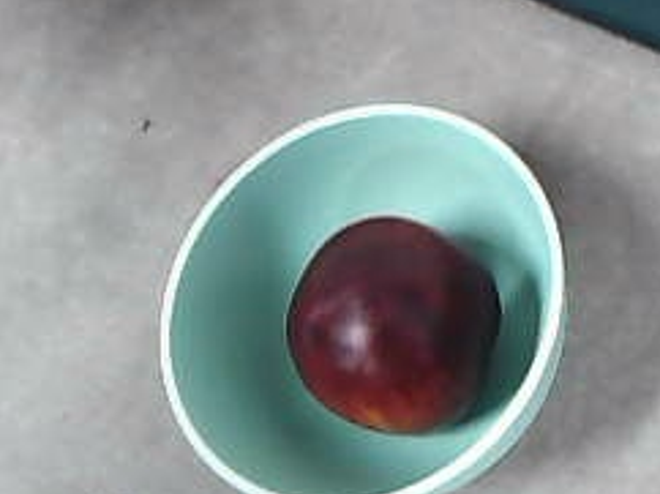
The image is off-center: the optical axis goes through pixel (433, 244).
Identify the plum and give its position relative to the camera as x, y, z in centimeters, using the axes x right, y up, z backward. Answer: (-1.1, -2.1, -33.1)
